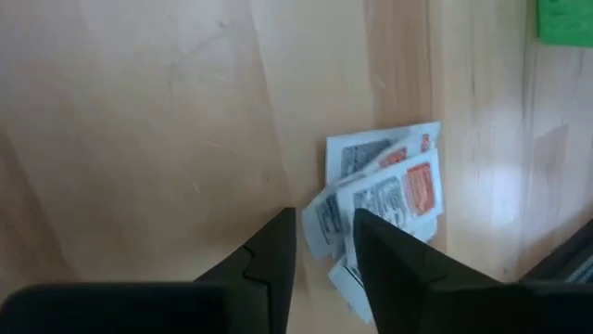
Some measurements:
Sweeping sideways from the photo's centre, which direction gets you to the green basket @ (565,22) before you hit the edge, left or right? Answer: right
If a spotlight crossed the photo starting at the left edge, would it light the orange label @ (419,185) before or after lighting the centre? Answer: after
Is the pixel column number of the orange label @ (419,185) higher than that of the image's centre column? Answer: yes
